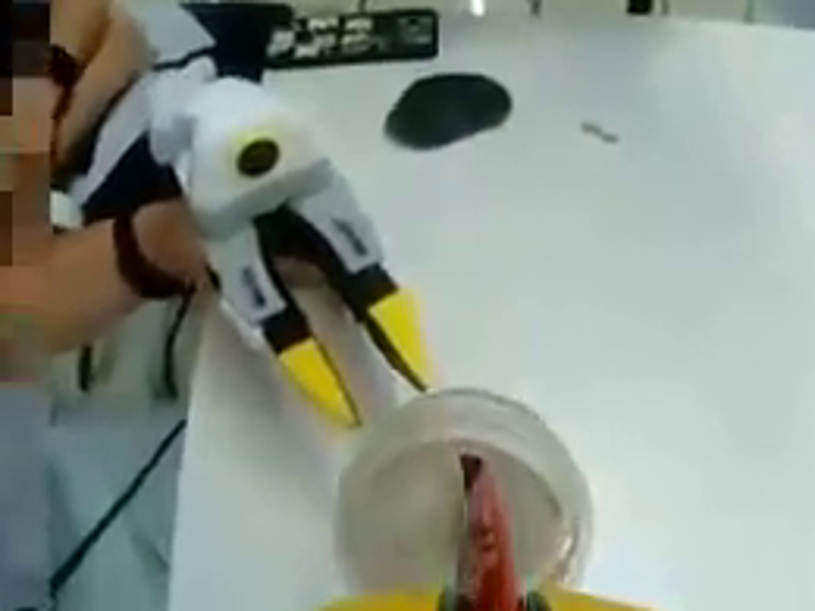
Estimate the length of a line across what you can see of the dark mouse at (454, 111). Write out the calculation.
Physical span: about 9.4 cm
Edges: (390, 111), (509, 111)
Span in the image = 509 - 390 = 119 px
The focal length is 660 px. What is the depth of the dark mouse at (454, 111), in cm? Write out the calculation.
Distance from the camera = focal length * physical span / span in the image = 660 * 9.4 / 119 = 52.1 cm
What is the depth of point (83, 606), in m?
0.340
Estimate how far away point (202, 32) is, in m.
0.791
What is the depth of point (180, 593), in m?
0.284
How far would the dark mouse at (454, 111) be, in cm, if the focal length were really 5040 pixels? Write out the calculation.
Distance from the camera = focal length * physical span / span in the image = 5040 * 9.4 / 119 = 398.1 cm
